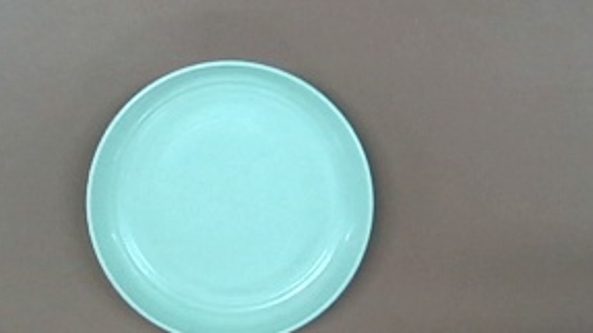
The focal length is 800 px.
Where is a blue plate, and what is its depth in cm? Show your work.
Position in the image: (228, 180)
Edge pixels: (87, 203), (372, 203)
Apparent size = 372 − 87 = 285 px
Physical size ≈ 19.9 cm
Depth = focal length × physical size ÷ apparent size = 800 × 19.9 ÷ 285 = 55.9 cm
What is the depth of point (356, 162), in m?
0.561
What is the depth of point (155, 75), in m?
0.572
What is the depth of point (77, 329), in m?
0.586
